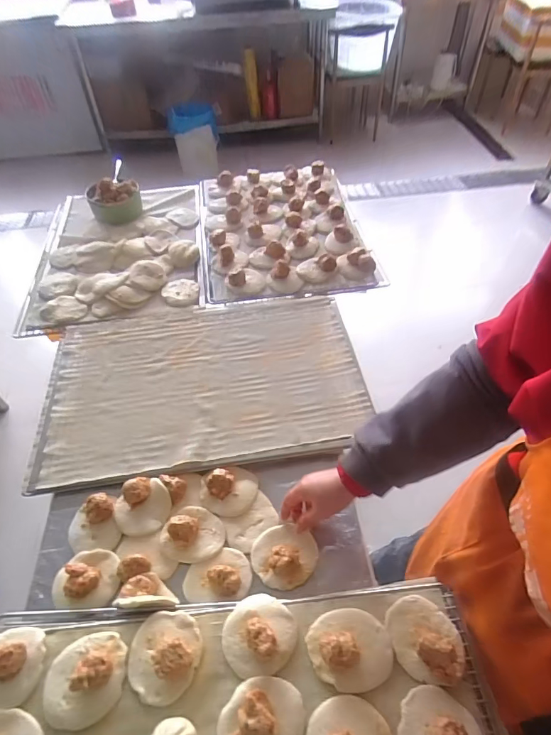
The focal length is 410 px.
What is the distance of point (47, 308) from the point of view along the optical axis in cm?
96.9

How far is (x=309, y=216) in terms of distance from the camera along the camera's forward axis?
3.948 ft

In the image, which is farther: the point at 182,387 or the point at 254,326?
the point at 254,326

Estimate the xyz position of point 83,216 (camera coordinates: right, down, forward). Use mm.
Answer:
(-573, -442, 1287)

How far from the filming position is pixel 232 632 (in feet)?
1.53

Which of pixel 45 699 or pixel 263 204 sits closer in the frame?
pixel 45 699

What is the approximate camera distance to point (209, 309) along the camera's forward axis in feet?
3.14

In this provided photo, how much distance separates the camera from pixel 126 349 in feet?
2.87

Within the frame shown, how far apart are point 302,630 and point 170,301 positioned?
0.75m

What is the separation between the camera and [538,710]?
37.6 centimetres

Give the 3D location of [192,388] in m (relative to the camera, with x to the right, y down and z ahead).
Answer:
(-0.162, 0.044, 0.792)

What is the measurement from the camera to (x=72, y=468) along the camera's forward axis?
0.68 metres

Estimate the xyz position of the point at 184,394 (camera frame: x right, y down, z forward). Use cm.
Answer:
(-17.5, 5.5, 78.3)

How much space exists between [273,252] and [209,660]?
2.888ft

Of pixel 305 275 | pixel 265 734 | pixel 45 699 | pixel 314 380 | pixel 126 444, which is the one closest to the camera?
pixel 265 734

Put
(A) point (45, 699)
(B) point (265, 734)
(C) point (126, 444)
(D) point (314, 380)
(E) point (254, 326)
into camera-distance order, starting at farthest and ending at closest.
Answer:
(E) point (254, 326)
(D) point (314, 380)
(C) point (126, 444)
(A) point (45, 699)
(B) point (265, 734)

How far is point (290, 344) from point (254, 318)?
4.49 inches

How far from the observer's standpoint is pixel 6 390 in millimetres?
1751

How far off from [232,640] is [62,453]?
17.07 inches

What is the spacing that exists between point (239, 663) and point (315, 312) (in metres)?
0.69

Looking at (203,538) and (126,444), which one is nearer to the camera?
(203,538)

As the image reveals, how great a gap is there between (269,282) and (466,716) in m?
0.87

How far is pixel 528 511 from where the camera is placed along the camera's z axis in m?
0.30
